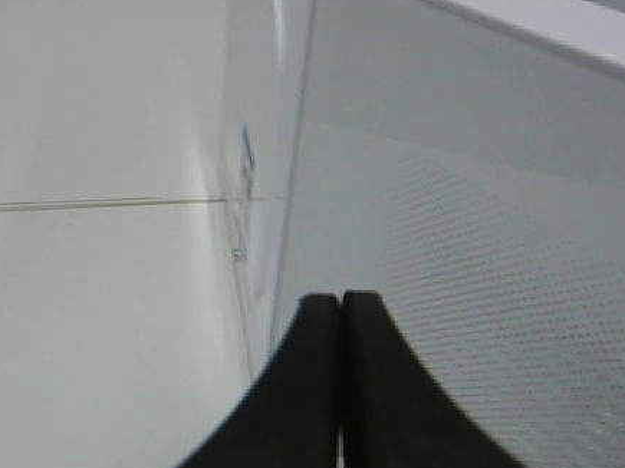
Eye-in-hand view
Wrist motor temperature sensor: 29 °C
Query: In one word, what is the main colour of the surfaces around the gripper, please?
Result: White
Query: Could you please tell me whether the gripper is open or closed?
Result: Closed
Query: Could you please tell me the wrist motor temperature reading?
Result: 29 °C
Query: Now find how far point (247, 263) is from the spot located at (528, 220).
Result: Around 8.1 inches.
Query: For this image, is the spot located at (528, 220) less than 3 inches away from the camera? Write 1 for yes and 0 for no.
Result: 0
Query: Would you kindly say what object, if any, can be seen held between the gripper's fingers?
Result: Nothing visible
